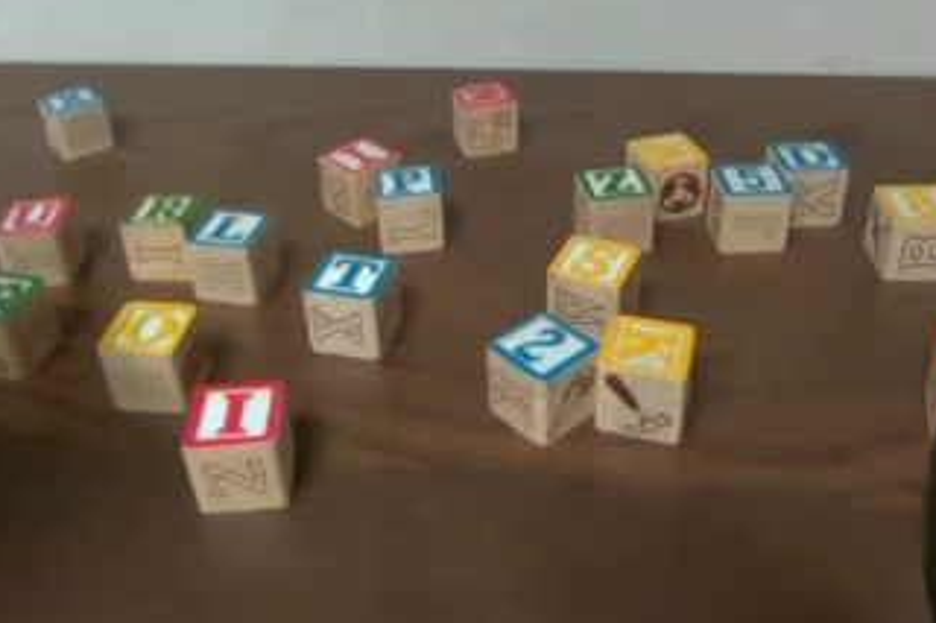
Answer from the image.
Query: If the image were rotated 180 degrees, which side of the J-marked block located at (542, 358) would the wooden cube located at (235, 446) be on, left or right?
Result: Right.
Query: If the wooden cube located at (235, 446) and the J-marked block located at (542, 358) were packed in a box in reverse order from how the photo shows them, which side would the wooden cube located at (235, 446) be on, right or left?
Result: Right.
